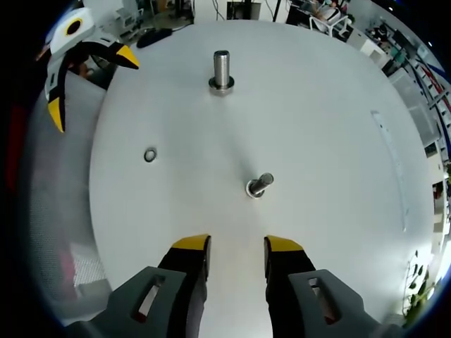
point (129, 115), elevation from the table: 0 millimetres
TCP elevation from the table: 21 millimetres
